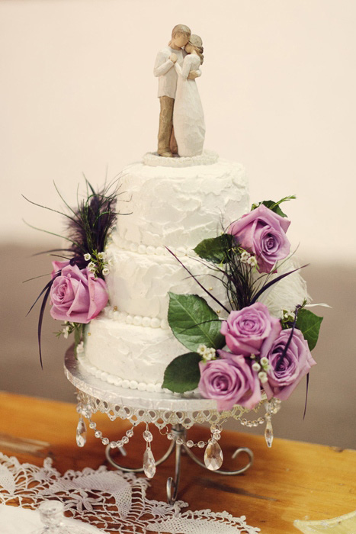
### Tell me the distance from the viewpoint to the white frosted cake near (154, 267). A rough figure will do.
101 cm

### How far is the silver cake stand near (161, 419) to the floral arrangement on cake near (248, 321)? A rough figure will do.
15 cm

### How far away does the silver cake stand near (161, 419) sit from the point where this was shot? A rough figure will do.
101 cm

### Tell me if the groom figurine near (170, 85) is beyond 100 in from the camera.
No

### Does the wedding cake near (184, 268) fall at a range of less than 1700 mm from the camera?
Yes

